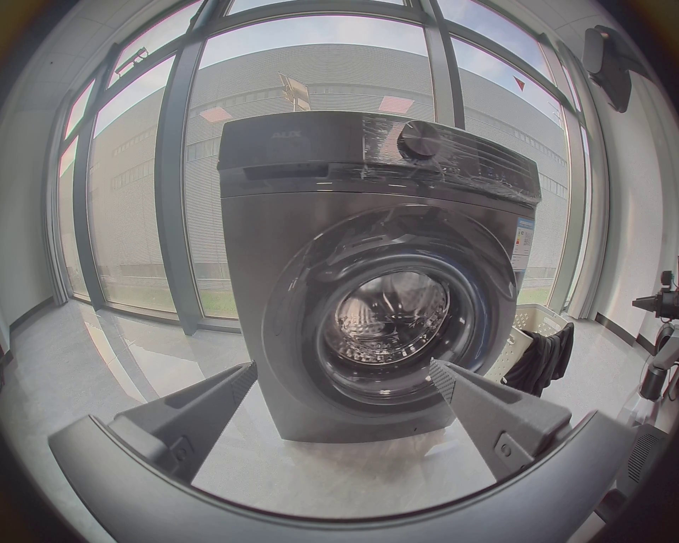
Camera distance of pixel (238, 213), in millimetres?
244
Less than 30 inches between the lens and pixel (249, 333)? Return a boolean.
true
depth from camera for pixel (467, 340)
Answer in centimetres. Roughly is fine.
32
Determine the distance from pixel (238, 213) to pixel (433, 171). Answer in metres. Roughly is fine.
0.29
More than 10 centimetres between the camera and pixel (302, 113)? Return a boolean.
true
